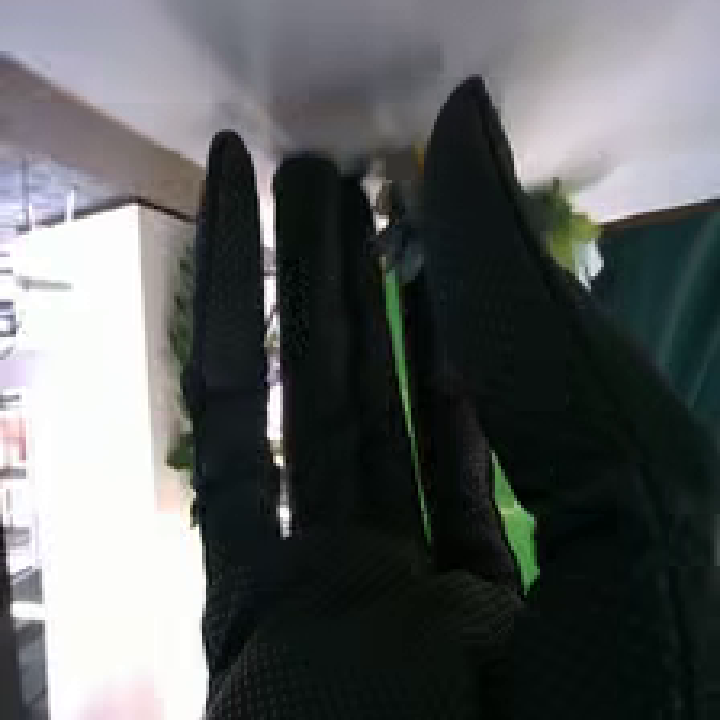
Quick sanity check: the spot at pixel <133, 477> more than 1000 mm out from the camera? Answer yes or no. yes
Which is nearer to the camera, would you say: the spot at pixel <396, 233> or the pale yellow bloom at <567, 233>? The spot at pixel <396, 233> is closest.
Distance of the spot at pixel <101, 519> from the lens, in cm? It's about 239.7 cm away.
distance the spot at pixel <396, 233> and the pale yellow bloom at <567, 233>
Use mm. ~94 mm
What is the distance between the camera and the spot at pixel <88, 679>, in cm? The spot at pixel <88, 679> sits about 244.2 cm away.
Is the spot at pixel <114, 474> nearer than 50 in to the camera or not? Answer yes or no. no
